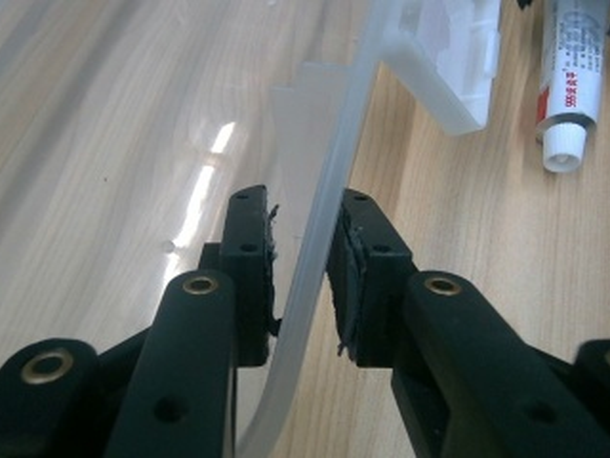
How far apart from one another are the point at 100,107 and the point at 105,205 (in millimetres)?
62

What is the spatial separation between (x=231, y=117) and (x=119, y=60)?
83 mm

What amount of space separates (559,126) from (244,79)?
14.9 centimetres

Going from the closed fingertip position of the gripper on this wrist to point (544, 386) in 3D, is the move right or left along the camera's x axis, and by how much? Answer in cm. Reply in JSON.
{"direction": "right", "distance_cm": 3.1}

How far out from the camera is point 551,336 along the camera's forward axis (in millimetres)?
163

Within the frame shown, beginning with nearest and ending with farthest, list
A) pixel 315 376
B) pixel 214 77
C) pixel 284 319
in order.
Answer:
pixel 284 319, pixel 315 376, pixel 214 77

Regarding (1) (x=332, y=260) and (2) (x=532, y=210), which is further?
(2) (x=532, y=210)

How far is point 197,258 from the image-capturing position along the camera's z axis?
0.586ft

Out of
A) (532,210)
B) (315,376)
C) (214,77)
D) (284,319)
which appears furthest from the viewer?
(214,77)

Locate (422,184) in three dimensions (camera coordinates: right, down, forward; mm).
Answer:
(52, -20, 192)

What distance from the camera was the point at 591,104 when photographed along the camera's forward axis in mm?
183

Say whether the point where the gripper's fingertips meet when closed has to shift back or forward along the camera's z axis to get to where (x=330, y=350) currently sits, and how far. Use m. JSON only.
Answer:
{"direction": "forward", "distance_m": 0.050}

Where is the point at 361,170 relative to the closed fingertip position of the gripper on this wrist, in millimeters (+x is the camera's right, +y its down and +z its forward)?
(26, -29, 84)

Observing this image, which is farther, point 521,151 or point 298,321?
point 521,151

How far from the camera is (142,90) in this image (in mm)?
220

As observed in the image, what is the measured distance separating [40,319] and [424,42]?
0.180 m

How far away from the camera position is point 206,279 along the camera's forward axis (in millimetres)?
77

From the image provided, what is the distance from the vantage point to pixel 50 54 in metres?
0.234

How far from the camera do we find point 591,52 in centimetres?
19.8

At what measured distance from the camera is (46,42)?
0.238 metres

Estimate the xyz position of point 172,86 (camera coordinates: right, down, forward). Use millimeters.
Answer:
(-73, -78, 220)

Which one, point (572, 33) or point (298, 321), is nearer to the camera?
point (298, 321)

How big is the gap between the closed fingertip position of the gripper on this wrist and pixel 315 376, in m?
0.071

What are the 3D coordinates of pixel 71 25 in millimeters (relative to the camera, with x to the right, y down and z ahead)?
(-145, -127, 244)

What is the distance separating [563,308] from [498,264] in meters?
0.027

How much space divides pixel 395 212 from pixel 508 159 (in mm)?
59

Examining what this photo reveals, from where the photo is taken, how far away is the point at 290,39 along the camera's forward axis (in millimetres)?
233
